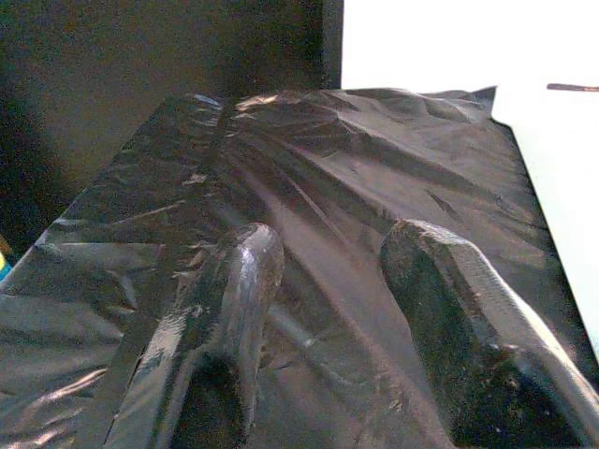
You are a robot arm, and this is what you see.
(1) What depth would a depth sensor at the camera report for point (103, 356), in inches?
Solution: 9
(2) How far off is point (119, 170) from whoever took this picture, in inches?
Solution: 16
(3) Point (354, 147) — depth, in inches?
Solution: 17
